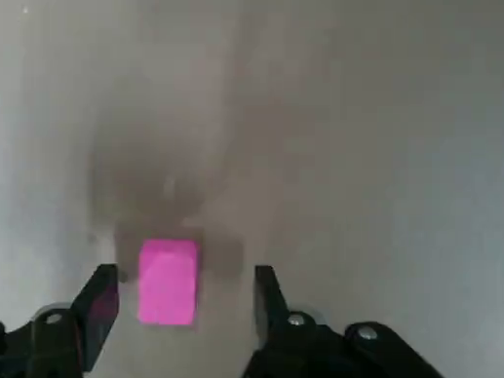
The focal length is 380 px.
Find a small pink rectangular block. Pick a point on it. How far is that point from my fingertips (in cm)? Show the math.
Where the fingertips would meet: pixel (187, 281), depth ≈ 15.6 cm
Small pink rectangular block: pixel (168, 260), depth ≈ 15.0 cm
Forward = object depth - fingertip depth = 15.0 - 15.6 = -0.6 cm
Right of the fingertips ≈ -0.7 cm
Down from the fingertips ≈ -1.0 cm
Straight-line distance = √(forward² + right² + down²) = √((-0.6)² + (-0.7)² + (-1.0)²) = 1.4 cm
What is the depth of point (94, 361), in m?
0.117
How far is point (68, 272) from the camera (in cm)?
16.6
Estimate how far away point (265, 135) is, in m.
0.149
